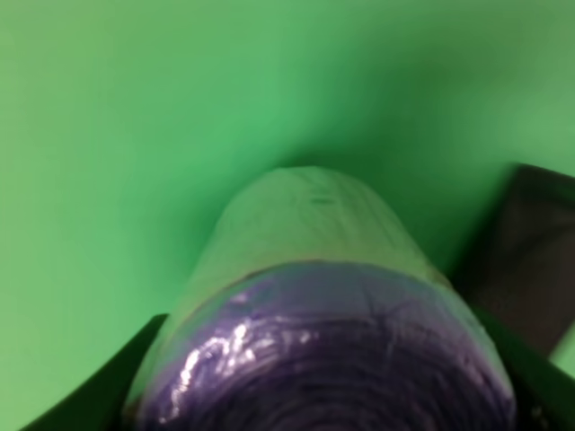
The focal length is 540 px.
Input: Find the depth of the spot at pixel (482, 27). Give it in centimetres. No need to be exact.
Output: Somewhere near 24 cm.
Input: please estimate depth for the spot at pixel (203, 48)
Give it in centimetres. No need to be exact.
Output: It's roughly 22 cm from the lens.
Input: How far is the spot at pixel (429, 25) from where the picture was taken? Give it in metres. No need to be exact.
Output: Its depth is about 0.24 m.
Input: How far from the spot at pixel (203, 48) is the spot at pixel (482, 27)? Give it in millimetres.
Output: 123 mm or so.
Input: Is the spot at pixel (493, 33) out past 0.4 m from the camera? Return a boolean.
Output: false
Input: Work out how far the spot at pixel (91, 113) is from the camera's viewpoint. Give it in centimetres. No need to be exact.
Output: Depth: 22 cm.
